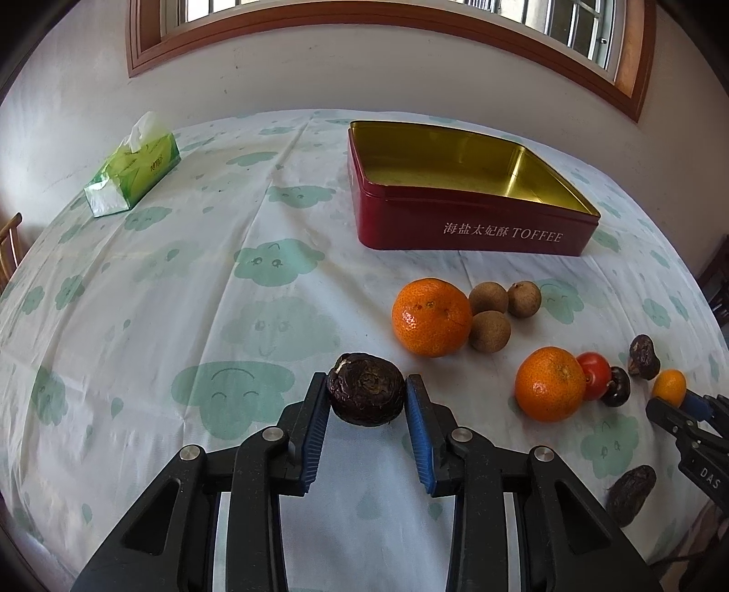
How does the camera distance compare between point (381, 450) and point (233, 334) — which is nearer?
point (381, 450)

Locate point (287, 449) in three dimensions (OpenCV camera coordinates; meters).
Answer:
(-0.023, 0.041, 0.071)

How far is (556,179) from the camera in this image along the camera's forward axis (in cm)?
24.4

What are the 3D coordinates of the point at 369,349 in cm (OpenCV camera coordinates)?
(0.2, 2.2, 15.0)

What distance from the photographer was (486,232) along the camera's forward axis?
195mm

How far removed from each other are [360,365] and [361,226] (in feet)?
0.38

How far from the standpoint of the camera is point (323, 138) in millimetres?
352

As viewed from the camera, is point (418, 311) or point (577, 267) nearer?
point (418, 311)

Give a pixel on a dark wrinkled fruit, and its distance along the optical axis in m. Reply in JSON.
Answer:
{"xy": [367, 395], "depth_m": 0.103}

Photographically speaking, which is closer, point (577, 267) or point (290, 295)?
point (290, 295)

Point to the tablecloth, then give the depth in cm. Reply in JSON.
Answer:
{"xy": [182, 296], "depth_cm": 16.4}

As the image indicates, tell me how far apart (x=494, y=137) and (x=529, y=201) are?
0.18 metres

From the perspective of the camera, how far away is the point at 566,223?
0.19 metres

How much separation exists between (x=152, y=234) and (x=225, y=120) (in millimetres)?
407

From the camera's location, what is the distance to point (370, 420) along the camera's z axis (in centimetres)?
10.4

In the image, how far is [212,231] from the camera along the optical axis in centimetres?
20.7

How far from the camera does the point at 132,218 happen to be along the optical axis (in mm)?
224

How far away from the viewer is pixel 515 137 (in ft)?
1.50

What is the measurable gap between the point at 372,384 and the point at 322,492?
0.06 meters
